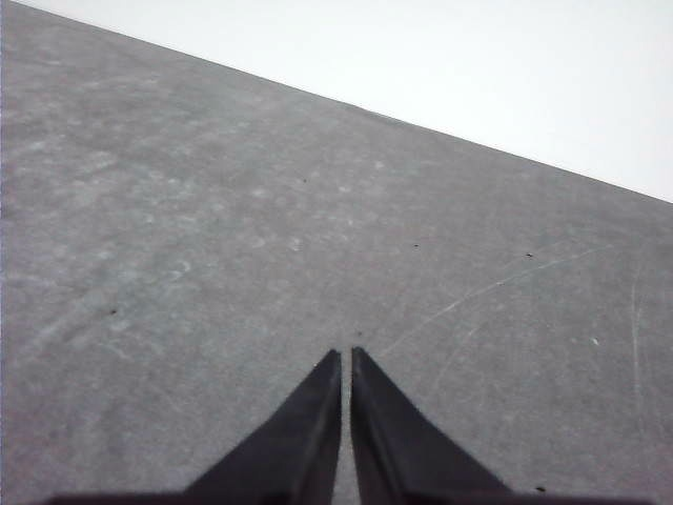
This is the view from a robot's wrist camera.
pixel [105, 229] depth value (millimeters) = 335
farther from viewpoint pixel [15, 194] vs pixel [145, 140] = pixel [145, 140]
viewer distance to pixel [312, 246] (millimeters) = 375
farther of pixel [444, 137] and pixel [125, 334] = pixel [444, 137]
